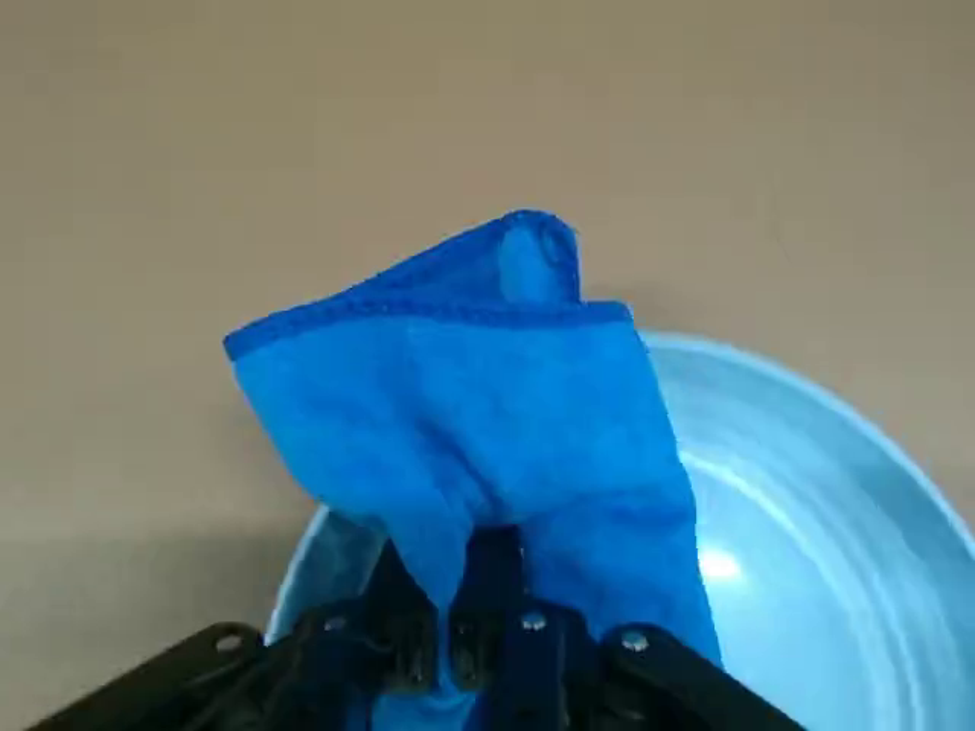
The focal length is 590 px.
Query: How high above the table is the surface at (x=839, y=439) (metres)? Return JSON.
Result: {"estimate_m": 0.022}
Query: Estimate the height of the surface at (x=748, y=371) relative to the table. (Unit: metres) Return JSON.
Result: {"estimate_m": 0.026}
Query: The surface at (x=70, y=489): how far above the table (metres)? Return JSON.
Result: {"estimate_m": 0.000}
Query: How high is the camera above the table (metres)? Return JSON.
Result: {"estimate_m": 0.187}
